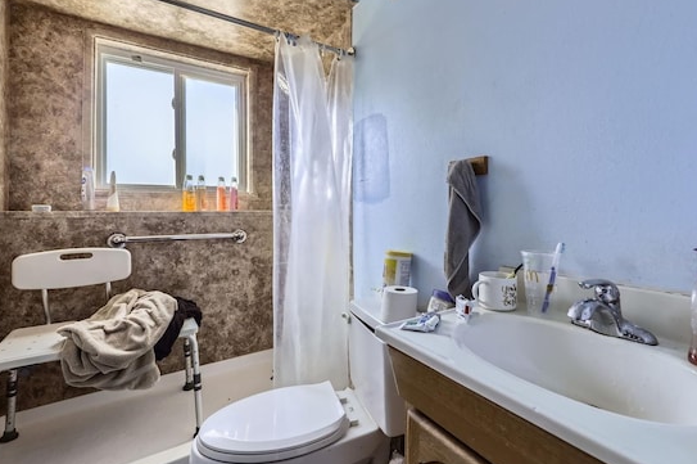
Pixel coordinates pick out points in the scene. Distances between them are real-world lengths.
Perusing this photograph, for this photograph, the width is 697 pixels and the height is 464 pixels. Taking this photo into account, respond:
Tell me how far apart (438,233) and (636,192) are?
1.93 ft

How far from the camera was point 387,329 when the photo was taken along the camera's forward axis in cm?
73

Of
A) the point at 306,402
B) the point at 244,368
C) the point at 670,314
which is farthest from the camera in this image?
the point at 244,368

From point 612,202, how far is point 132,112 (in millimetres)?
2389

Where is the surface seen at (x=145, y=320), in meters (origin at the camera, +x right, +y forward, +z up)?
(-0.82, 1.44, -0.36)

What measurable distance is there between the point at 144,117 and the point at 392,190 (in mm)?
1644

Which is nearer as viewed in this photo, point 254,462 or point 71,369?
point 254,462

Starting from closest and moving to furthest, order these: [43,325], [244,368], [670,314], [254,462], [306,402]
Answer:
[670,314] → [254,462] → [306,402] → [43,325] → [244,368]

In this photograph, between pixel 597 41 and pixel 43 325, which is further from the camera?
pixel 43 325

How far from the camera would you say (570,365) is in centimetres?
68

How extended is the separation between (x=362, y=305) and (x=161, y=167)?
1.65 m

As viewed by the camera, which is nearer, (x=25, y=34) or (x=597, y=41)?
(x=597, y=41)

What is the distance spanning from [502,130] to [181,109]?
1.99 metres

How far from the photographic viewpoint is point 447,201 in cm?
111

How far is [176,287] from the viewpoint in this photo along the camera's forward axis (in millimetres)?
1952

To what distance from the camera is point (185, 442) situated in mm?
1544

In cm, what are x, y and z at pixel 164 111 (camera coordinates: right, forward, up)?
(-113, 211, 75)

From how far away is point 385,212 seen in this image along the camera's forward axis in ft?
4.77

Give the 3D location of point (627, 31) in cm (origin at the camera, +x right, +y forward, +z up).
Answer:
(61, 66, 44)

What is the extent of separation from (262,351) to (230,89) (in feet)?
5.75

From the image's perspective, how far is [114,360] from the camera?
1.29 metres

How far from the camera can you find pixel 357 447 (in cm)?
99

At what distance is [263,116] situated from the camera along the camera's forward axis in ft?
7.50
